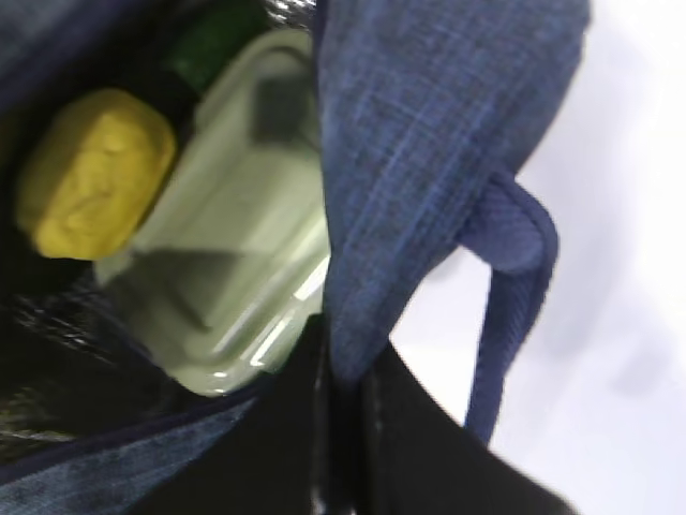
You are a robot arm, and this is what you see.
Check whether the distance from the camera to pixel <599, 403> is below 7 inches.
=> No
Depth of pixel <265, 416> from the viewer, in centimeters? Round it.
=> 8 centimeters
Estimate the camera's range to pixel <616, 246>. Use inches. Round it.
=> 13 inches
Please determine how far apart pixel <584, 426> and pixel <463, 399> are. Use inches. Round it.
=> 3 inches
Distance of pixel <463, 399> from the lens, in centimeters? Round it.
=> 31 centimeters
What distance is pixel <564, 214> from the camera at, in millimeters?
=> 324 millimeters
